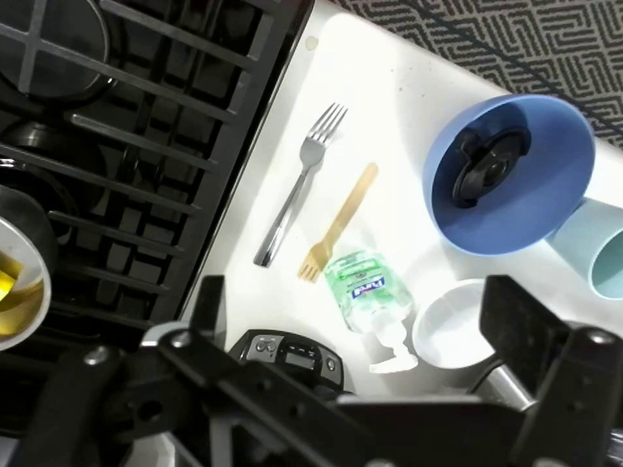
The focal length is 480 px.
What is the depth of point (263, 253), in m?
0.549
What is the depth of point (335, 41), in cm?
46.3
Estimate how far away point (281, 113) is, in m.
0.486
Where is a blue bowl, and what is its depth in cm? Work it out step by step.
Location: (543, 175)
Edges: (429, 211), (591, 130)
Apparent size = √((591 - 429)² + (211 - 130)²) = 181 px
Real size ≈ 18.2 cm
Distance from the camera = focal length · real size / apparent size = 480 · 18.2 / 181 = 48.3 cm
